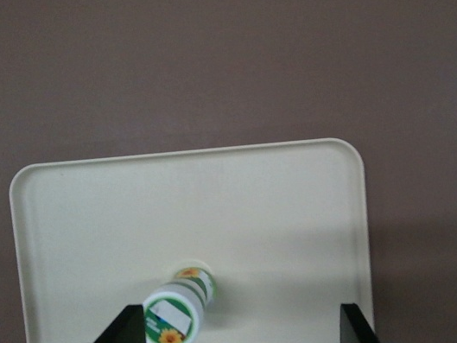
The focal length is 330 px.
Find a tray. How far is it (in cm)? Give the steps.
Pixel: (271, 215)
Edges: (21, 291), (368, 260)
Size in pixels = √((368 − 21)² + (291 − 260)²) = 348 px
Actual size ≈ 39.1 cm
Depth = focal length × actual size ÷ size in pixels = 330 × 39.1 ÷ 348 = 37.1 cm
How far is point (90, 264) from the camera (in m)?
0.376
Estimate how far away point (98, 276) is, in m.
0.376
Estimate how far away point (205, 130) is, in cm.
36.4
